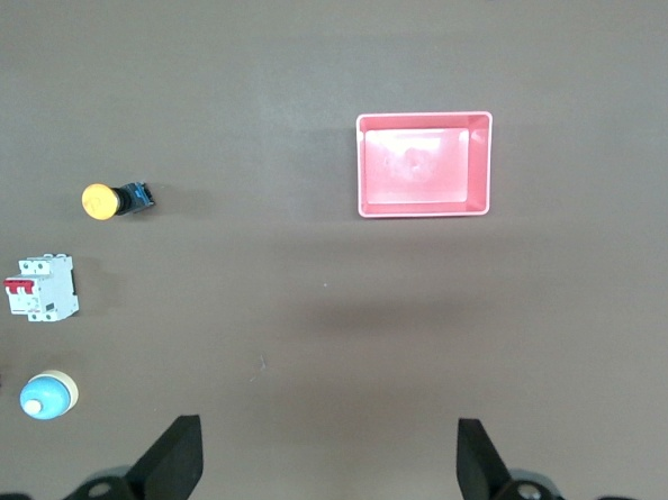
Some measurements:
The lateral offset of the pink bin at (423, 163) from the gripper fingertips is 8.9 centimetres right.
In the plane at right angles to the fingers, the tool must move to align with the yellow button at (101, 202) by 27.0 centimetres left and 9.8 centimetres up.
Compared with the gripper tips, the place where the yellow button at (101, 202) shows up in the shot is higher.
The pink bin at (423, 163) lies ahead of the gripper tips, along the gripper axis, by 39.1 centimetres.
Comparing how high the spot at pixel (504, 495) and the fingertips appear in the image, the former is lower.
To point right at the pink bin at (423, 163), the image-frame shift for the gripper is up.
